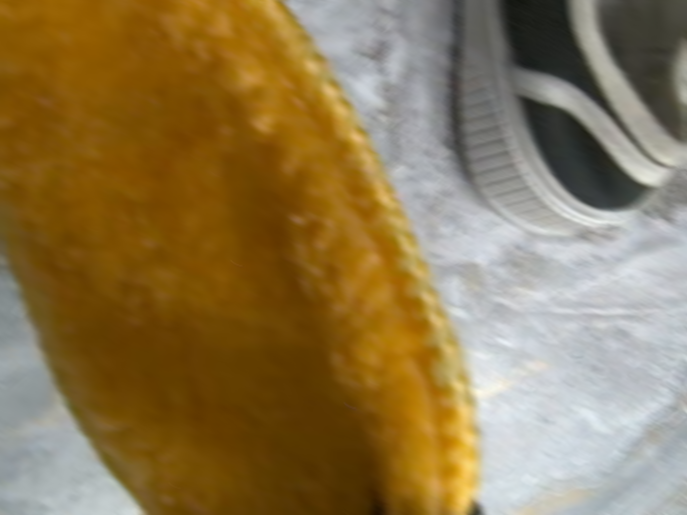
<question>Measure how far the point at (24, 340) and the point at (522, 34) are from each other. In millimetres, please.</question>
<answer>173</answer>
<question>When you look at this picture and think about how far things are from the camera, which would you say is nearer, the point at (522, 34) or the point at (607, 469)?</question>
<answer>point at (522, 34)</answer>
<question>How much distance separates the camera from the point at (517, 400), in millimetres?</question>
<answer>250</answer>
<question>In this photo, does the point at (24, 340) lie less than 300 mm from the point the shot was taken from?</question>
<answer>yes</answer>
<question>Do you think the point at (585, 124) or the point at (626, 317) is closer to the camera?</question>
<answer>point at (585, 124)</answer>
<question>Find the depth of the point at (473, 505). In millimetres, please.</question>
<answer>88</answer>
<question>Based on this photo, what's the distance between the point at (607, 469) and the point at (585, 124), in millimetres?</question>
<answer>163</answer>
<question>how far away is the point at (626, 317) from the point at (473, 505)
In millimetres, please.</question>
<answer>209</answer>
